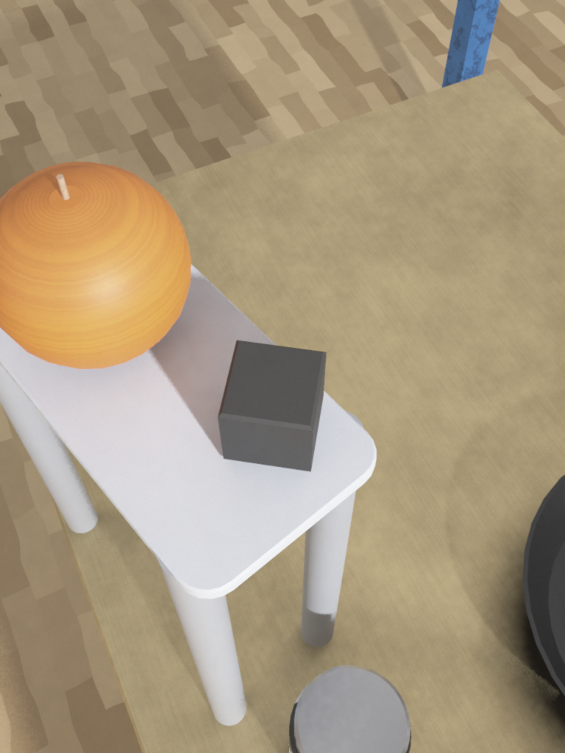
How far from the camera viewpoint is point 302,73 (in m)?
2.132

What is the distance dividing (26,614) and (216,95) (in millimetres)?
1332

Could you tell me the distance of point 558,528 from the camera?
1.940 feet

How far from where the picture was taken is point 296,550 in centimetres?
60.3

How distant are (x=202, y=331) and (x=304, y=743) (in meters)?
0.230

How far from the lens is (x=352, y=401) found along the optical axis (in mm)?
671

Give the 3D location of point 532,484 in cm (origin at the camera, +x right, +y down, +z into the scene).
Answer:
(18.9, 8.2, 63.0)

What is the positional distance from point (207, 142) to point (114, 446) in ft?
5.782

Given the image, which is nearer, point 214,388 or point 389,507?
point 214,388

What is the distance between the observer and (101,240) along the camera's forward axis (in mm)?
300

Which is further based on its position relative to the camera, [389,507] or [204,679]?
[389,507]

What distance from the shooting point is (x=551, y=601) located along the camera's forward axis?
0.577 meters

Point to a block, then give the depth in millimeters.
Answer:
[272, 405], 305 millimeters

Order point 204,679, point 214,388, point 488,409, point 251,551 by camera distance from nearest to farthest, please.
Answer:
point 251,551, point 214,388, point 204,679, point 488,409

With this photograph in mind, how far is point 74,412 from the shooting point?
345 millimetres

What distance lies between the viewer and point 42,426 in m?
0.487

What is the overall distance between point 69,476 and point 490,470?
12.27 inches

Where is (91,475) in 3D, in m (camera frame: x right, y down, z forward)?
(-0.076, 0.039, 0.333)
